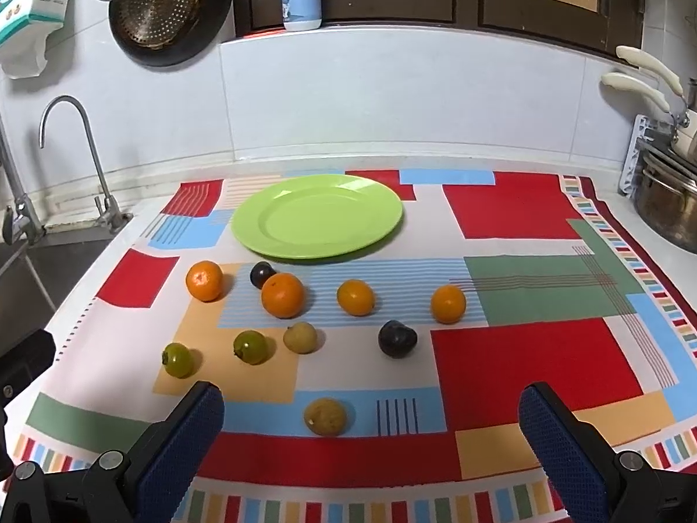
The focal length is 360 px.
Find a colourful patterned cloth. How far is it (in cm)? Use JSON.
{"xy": [535, 348], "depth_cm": 28.5}
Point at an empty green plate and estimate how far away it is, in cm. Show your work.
Location: (317, 215)
Edges: (231, 230), (402, 204)
Size in the image = √((402 − 231)² + (230 − 204)²) = 173 px
Real size ≈ 21.5 cm
Depth = focal length × real size ÷ size in the image = 360 × 21.5 ÷ 173 = 44.7 cm
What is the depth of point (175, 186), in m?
0.546
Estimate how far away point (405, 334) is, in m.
0.273
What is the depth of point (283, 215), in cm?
46.0
